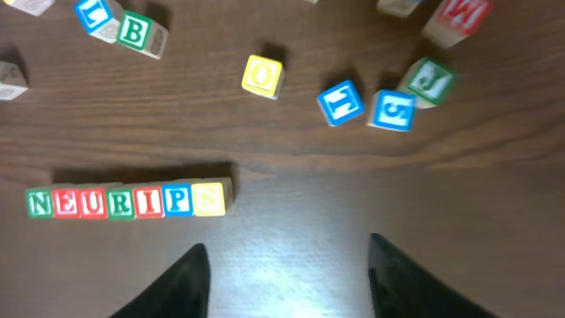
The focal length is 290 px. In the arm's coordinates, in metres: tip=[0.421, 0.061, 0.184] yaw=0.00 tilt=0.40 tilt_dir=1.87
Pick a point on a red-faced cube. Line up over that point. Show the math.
Red-faced cube: at (147, 197)
Spot straight below the gripper: (304, 184)
Offset right in the picture ≈ -0.149 m
Offset up in the picture ≈ -0.011 m
Picture right, in the arm's axes = (cos(yaw), sin(yaw)) = (cos(0.00), sin(0.00)) = (1.000, 0.000)
Picture up, in the arm's axes = (-sin(yaw), cos(yaw)) = (0.000, 1.000)
Move = offset right × picture right + offset up × picture up = -0.149 × (1.000, 0.000) + (-0.011) × (0.000, 1.000) = (-0.149, -0.011) m
Target = tip + move = (0.421, 0.061) + (-0.149, -0.011) = (0.272, 0.050) m
Length of the move = √((-0.149)² + (-0.011)²) = 0.149 m
Lined up before the move (within 0.02 m)? 0.149 ≥ 0.02, so no
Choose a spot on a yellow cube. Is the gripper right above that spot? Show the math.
Yellow cube: at (208, 202)
Spot straight below the gripper: (304, 184)
Offset right in the picture ≈ -0.088 m
Offset up in the picture ≈ -0.015 m
Picture right, in the arm's axes = (cos(yaw), sin(yaw)) = (cos(0.00), sin(0.00)) = (1.000, 0.000)
Picture up, in the arm's axes = (-sin(yaw), cos(yaw)) = (0.000, 1.000)
Move = offset right × picture right + offset up × picture up = -0.088 × (1.000, 0.000) + (-0.015) × (0.000, 1.000) = (-0.088, -0.015) m
Target = tip + move = (0.421, 0.061) + (-0.088, -0.015) = (0.333, 0.046) m
Length of the move = √((-0.088)² + (-0.015)²) = 0.089 m
Lined up (within 0.02 m)? 0.089 ≥ 0.02, so no
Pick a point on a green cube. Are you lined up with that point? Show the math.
Green cube: at (38, 195)
Spot straight below the gripper: (304, 184)
Offset right in the picture ≈ -0.270 m
Offset up in the picture ≈ -0.013 m
Picture right, in the arm's axes = (cos(yaw), sin(yaw)) = (cos(0.00), sin(0.00)) = (1.000, 0.000)
Picture up, in the arm's axes = (-sin(yaw), cos(yaw)) = (0.000, 1.000)
Move = offset right × picture right + offset up × picture up = -0.270 × (1.000, 0.000) + (-0.013) × (0.000, 1.000) = (-0.270, -0.013) m
Target = tip + move = (0.421, 0.061) + (-0.270, -0.013) = (0.151, 0.048) m
Length of the move = √((-0.270)² + (-0.013)²) = 0.270 m
Lined up (within 0.02 m)? 0.270 ≥ 0.02, so no
